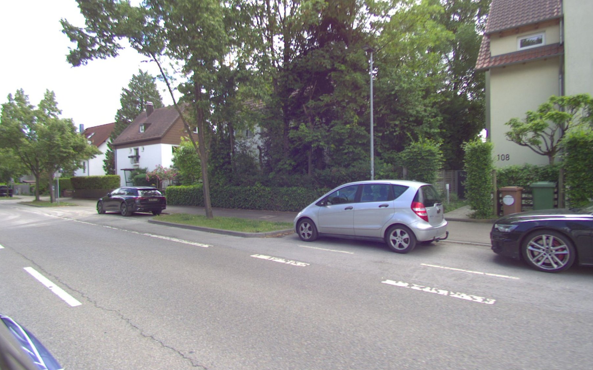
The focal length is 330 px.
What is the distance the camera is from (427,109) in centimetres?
1446

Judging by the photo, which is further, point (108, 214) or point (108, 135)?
point (108, 135)

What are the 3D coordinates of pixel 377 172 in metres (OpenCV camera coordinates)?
(3.04, -0.47, 12.29)

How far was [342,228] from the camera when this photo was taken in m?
7.99

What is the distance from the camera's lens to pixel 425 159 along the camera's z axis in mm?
11010

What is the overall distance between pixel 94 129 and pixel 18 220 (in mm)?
48381

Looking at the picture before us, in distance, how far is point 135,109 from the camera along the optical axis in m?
44.3

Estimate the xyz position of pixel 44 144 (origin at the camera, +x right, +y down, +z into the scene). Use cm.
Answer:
(-2037, -316, 2600)

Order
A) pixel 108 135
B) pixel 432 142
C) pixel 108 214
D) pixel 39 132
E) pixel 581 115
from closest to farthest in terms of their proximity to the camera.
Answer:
pixel 581 115, pixel 432 142, pixel 108 214, pixel 39 132, pixel 108 135

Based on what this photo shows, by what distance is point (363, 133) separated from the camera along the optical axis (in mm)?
14104

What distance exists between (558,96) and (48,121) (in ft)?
110

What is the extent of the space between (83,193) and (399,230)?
3602 cm

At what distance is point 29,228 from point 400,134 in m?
15.6

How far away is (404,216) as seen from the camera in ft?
23.0

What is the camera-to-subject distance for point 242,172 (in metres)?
17.8

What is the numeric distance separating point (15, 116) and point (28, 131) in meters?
1.53

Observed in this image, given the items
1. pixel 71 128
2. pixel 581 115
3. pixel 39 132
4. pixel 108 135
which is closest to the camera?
pixel 581 115

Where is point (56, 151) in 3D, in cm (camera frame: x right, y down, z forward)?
(-1938, -261, 2596)

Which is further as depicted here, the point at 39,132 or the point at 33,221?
the point at 39,132

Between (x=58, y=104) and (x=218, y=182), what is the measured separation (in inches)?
1012

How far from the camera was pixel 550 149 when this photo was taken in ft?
42.3

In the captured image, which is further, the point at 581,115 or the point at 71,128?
the point at 71,128

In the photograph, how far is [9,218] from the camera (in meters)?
15.6
